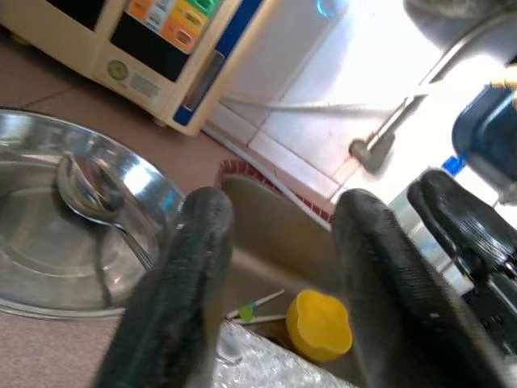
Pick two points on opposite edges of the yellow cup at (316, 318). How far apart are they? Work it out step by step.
Actual size ≈ 10.7 cm
Opposite edges: (311, 289), (324, 361)
Apparent size = √((324 - 311)² + (361 - 289)²) = 73 px
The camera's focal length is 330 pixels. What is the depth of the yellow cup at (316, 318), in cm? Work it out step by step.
Depth = focal length × actual size / apparent size = 330 × 10.7 / 73 = 48.4 cm
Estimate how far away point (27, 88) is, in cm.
28.6
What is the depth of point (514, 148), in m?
0.538
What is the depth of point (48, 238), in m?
0.189
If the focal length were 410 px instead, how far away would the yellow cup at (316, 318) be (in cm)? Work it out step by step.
Depth = focal length × actual size / apparent size = 410 × 10.7 / 73 = 60.1 cm
